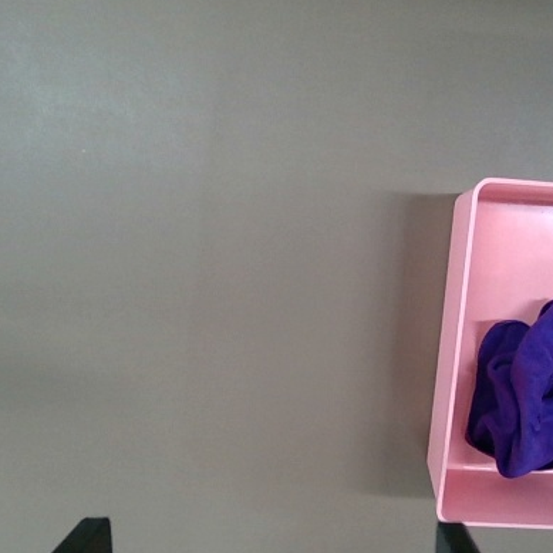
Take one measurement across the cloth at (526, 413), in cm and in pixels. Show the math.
Physical size ≈ 15.0 cm
Endpoints: (522, 323), (530, 471)
Size in the image = √((530 − 522)² + (471 − 323)²) = 148 px
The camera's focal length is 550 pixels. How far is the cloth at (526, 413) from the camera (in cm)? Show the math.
Distance = focal length × physical size / size in the image = 550 × 15.0 / 148 = 55.7 cm
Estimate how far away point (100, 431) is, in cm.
61.1
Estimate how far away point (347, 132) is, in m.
0.544
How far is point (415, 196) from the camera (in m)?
0.557
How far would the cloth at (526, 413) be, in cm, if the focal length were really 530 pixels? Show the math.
Distance = focal length × physical size / size in the image = 530 × 15.0 / 148 = 53.7 cm
